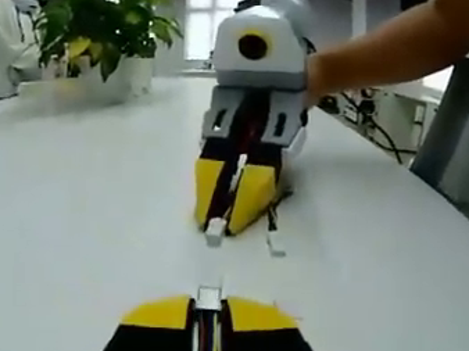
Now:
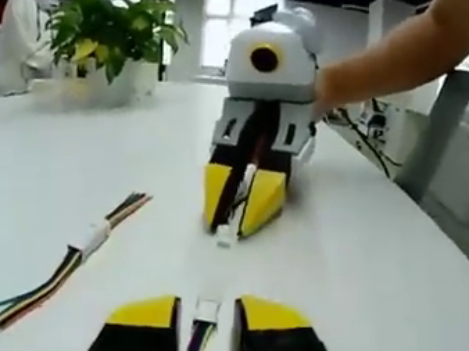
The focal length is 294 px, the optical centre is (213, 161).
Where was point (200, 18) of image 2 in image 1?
[183, 12]
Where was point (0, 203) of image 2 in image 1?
[9, 224]
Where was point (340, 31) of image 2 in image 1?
[326, 17]
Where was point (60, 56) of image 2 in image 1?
[49, 56]
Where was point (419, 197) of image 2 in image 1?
[435, 182]
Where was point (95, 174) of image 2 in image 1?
[108, 181]
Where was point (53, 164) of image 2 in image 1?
[59, 173]
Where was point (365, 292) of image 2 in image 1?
[417, 286]
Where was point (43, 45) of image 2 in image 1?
[28, 46]
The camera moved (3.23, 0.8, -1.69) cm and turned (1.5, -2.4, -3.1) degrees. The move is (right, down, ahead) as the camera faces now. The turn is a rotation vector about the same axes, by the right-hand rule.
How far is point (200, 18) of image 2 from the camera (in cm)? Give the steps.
In image 1: (183, 12)
Lens distortion: too large to triangulate
Estimated depth: about 540.2 cm
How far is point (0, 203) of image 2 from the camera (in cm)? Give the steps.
In image 1: (9, 224)
Lens distortion: too large to triangulate
Estimated depth: about 19.6 cm
